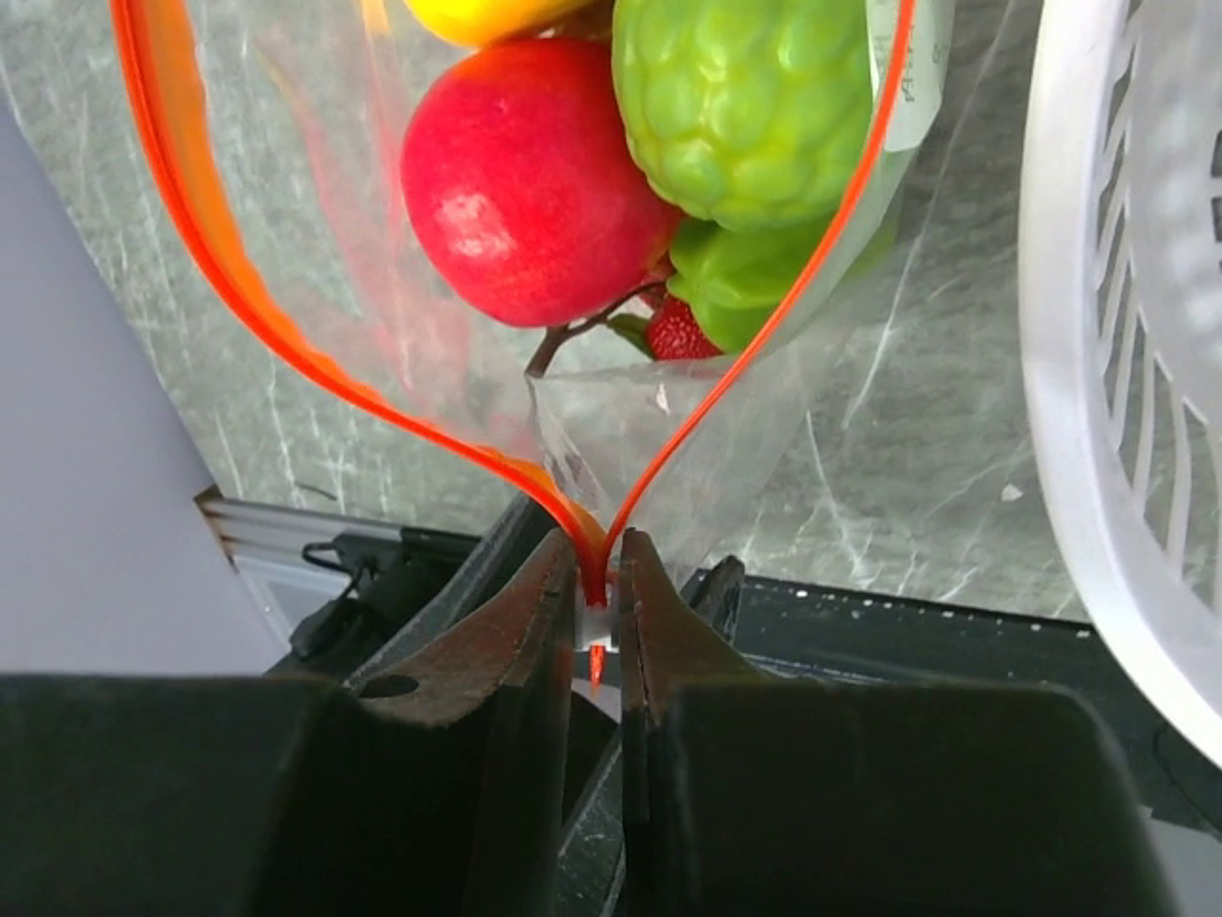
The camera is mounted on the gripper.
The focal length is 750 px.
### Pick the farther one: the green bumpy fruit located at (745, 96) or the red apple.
The farther one is the red apple.

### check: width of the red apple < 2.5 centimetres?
no

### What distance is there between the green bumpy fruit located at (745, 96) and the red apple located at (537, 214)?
Just about 5.8 centimetres.

